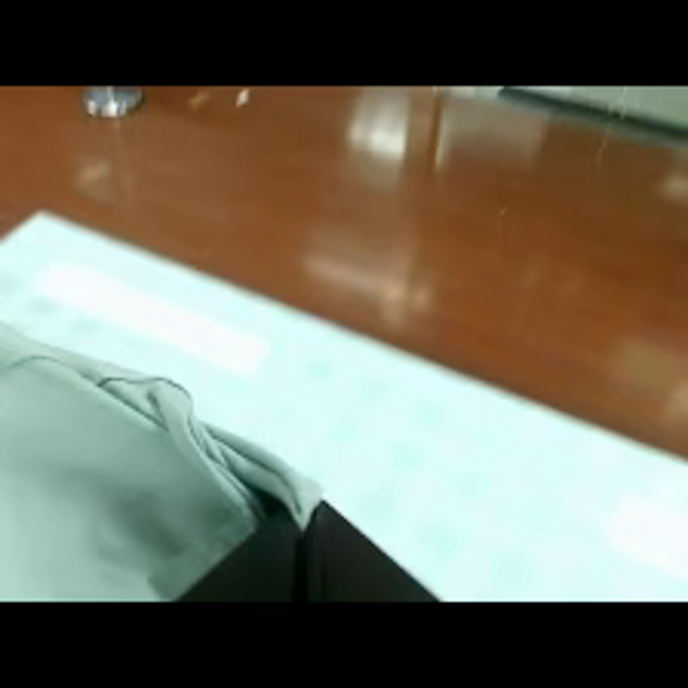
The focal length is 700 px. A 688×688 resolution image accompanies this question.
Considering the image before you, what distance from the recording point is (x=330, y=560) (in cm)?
15.5

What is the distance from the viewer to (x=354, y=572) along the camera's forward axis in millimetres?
145

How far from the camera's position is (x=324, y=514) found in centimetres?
18.1
